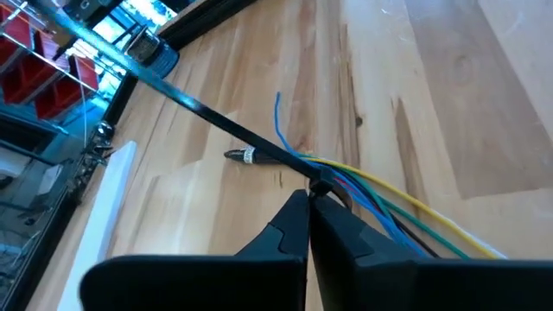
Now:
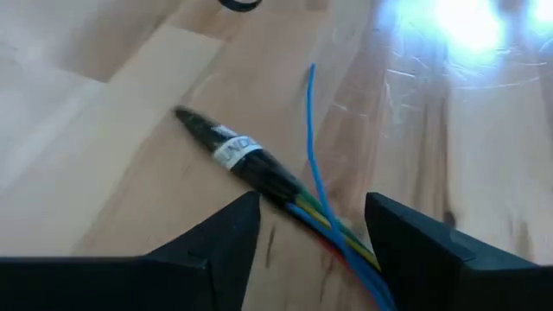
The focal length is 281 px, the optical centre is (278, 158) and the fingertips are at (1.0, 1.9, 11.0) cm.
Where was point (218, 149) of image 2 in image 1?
[243, 158]
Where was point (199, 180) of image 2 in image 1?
[246, 175]
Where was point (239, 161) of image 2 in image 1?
[254, 157]
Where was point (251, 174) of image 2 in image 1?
[261, 158]
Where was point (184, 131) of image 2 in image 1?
[233, 161]
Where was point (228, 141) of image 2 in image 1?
[245, 152]
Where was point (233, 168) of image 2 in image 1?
[252, 161]
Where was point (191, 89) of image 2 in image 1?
[230, 141]
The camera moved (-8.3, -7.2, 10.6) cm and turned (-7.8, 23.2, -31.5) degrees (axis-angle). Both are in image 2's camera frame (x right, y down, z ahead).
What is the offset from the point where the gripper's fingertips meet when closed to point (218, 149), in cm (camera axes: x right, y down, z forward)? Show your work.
Same point in image 1: (243, 158)
Lens distortion: small
With the camera's turn undone = (243, 158) rotated by (7.8, -23.2, 31.5) degrees = (137, 63)
Shift in y = 63 - 149 = -86 px
Pixels from centre = 63 - 158 = -95 px
Depth = (focal length · move down - pixels from centre · move ahead) / shift = (281 · (-7.2) - (-95) · 10.6) / (-86) = (-2023.2 - (-1007)) / (-86) = -1016.2 / (-86) = 11.8 cm
Right of the camera = (x - centre x) · depth / focal length = (218 - 278) · 11.8 / 281 = -2.5 cm
Down from the camera = (y - centre y) · depth / focal length = (149 - 158) · 11.8 / 281 = -0.4 cm
Offset = (right, down, depth) - fingertips = (-2.5, -0.4, 11.8) - (1.0, 1.9, 11.0) = (-3.5, -2.3, 0.8) cm
If I closed now, would that point be between the fingertips? no
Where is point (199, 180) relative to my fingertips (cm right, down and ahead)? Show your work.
Same point in image 1: (246, 175)
Lens distortion: small
With the camera's turn undone = (246, 175) rotated by (7.8, -23.2, 31.5) degrees = (130, 82)
Shift in y = 82 - 180 = -98 px
Pixels from centre = 82 - 158 = -76 px
Depth = (focal length · move down - pixels from centre · move ahead) / shift = (281 · (-7.2) - (-76) · 10.6) / (-98) = (-2023.2 - (-805.6)) / (-98) = -1217.6 / (-98) = 12.4 cm
Right of the camera = (x - centre x) · depth / focal length = (199 - 278) · 12.4 / 281 = -3.5 cm
Down from the camera = (y - centre y) · depth / focal length = (180 - 158) · 12.4 / 281 = 1.0 cm
Offset = (right, down, depth) - fingertips = (-3.5, 1.0, 12.4) - (1.0, 1.9, 11.0) = (-4.5, -0.9, 1.4) cm
If I closed now, would that point be between the fingertips? no
